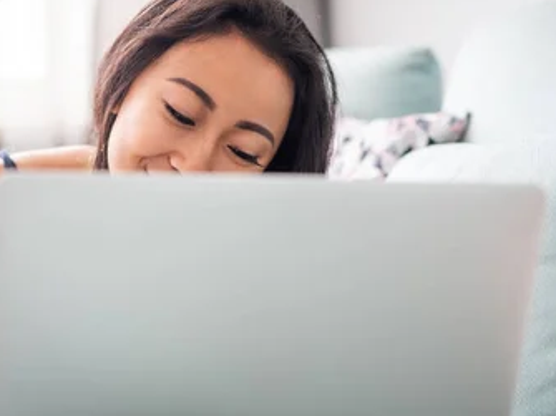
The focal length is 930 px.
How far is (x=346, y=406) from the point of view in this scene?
0.63 meters

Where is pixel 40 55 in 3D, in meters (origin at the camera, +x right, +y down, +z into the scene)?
(-0.73, -0.47, 2.83)

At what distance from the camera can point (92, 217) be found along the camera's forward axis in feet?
1.82

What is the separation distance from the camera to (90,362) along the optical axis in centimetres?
58

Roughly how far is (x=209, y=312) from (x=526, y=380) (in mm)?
439

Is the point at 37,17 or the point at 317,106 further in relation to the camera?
the point at 37,17

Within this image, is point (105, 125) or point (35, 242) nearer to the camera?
point (35, 242)

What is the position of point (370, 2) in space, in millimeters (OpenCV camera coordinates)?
(265, -591, 2711)

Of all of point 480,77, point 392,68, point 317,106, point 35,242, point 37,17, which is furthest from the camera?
point 37,17

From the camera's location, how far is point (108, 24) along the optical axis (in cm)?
287

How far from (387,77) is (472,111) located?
45cm

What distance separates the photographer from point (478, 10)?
217 cm

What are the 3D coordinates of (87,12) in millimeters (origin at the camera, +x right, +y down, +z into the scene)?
(-589, -605, 2837)

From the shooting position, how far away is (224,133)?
3.35 ft

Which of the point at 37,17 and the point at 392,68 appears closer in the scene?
the point at 392,68

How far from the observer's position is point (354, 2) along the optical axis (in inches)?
111

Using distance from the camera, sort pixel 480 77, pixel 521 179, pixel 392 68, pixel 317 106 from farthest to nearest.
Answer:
1. pixel 392 68
2. pixel 480 77
3. pixel 317 106
4. pixel 521 179

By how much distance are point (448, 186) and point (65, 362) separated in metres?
0.27

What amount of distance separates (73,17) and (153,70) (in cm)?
189

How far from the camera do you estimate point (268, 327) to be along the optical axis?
0.60 m

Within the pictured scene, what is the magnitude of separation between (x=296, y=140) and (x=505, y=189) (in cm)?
59

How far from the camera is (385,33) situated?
2.62 meters
